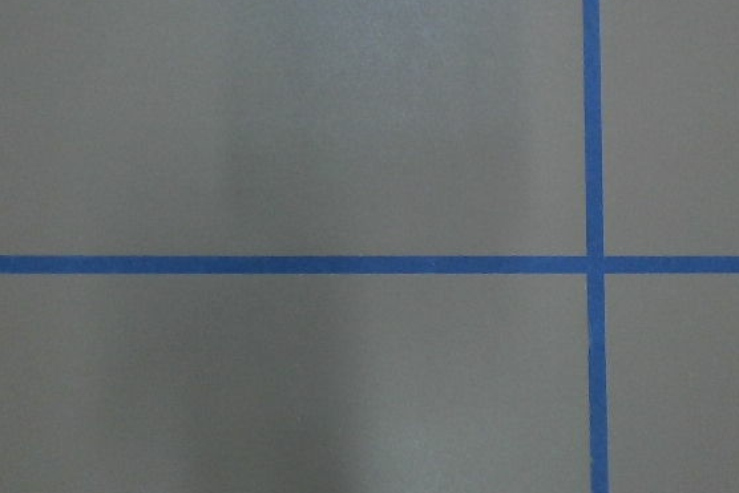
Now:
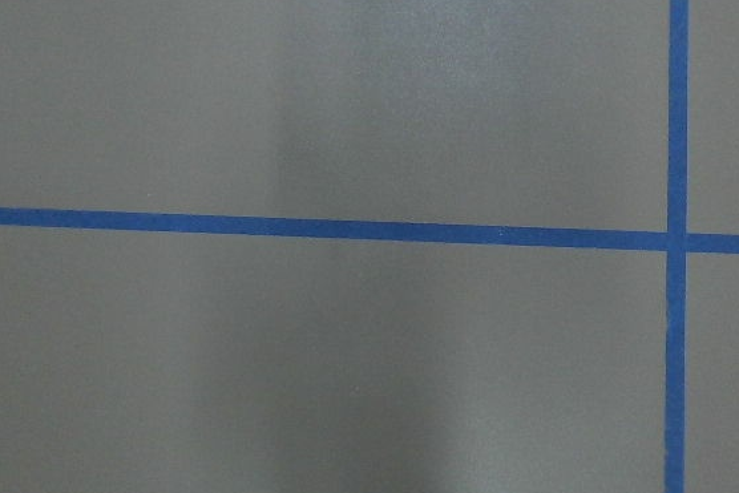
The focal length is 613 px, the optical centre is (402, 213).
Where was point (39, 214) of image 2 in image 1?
out of view
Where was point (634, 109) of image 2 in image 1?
[552, 142]
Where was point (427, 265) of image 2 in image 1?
[364, 295]
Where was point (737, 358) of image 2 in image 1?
[652, 370]
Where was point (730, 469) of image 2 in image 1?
[650, 474]
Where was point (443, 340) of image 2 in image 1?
[381, 368]
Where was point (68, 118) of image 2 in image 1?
out of view
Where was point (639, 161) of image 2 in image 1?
[559, 190]
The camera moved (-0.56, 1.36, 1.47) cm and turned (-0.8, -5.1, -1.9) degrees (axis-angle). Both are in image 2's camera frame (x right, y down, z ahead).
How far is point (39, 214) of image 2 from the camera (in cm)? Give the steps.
In image 1: out of view, so can't triangulate
Depth ≈ 34.7 cm
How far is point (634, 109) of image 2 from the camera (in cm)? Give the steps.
In image 1: (552, 142)
Lens distortion: small
Corrected for the turn = (552, 142) rotated by (0.8, 5.1, 1.9) degrees = (614, 137)
Shift in y = 137 - 109 = 28 px
Pixels from centre = 137 - 213 = -76 px
Depth = (focal length * move down - pixels from centre * move ahead) / shift = (613 * 1.36 - (-76) * 1.47) / 28 = (833.68 - (-111.72)) / 28 = 945.4 / 28 = 33.8 cm
